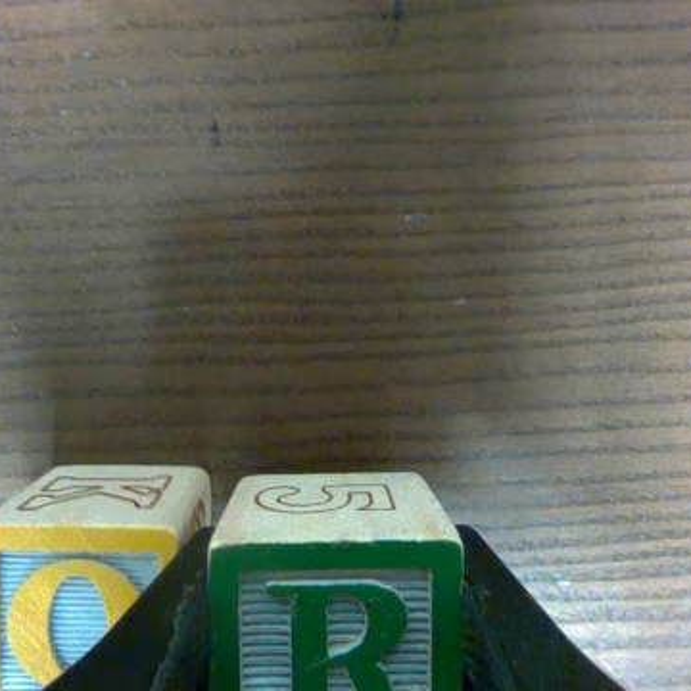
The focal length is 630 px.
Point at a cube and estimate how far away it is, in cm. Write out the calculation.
Position in the image: (338, 548)
Endpoints: (210, 582), (461, 582)
Span in the image = 461 - 210 = 251 px
Real span: about 3.0 cm
Distance from the camera = focal length * real span / span in the image = 630 * 3.0 / 251 = 7.5 cm
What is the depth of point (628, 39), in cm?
11.2
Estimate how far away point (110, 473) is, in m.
0.109
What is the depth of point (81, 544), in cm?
8.5
